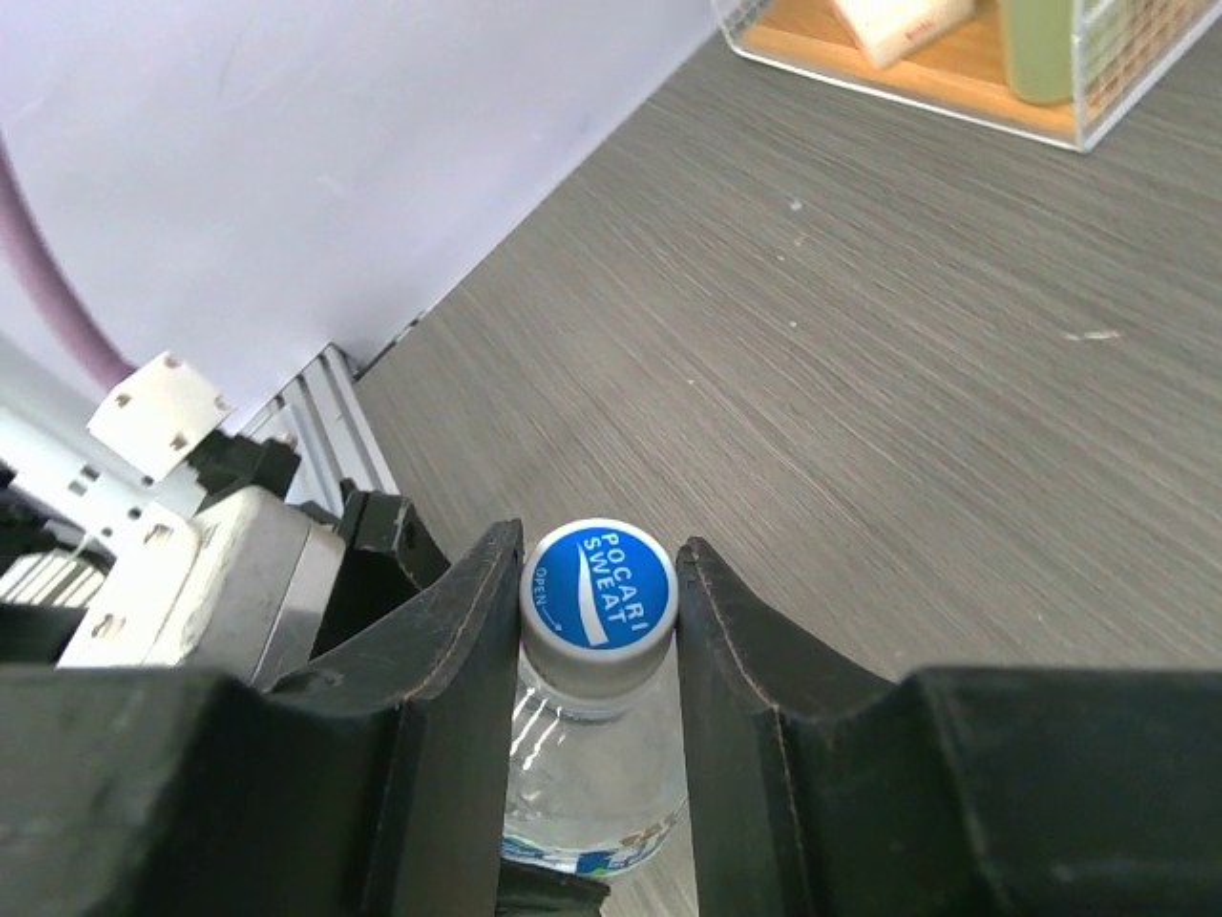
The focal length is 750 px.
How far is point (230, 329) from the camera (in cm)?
66.8
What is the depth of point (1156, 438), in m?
0.333
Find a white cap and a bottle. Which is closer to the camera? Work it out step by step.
White cap: pixel (600, 583), depth ≈ 13.0 cm
Bottle: pixel (596, 797), depth ≈ 16.6 cm
Depths: 13.0 < 16.6
Closer to the camera: white cap
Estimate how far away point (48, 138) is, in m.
0.524
